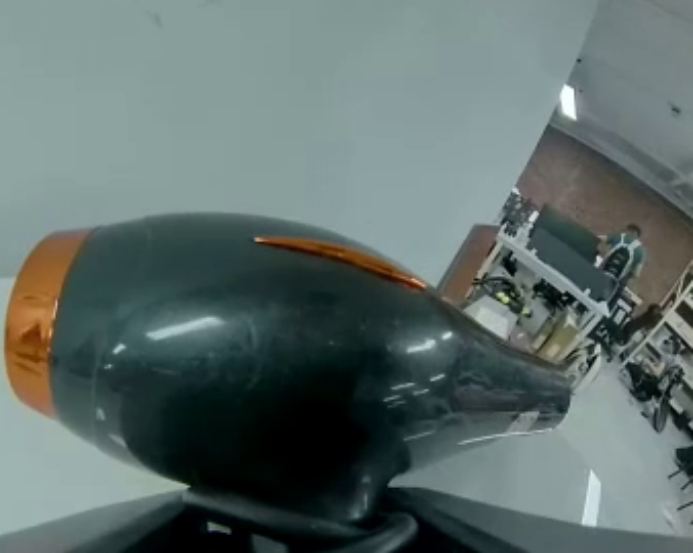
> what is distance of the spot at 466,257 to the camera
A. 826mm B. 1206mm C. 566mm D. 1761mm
B
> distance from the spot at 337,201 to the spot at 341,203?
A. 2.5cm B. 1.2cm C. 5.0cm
B
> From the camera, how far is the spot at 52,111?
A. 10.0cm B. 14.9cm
B
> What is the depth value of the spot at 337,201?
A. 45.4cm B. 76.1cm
A
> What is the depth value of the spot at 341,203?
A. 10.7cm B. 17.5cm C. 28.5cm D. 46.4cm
D
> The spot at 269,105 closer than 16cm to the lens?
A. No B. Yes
A
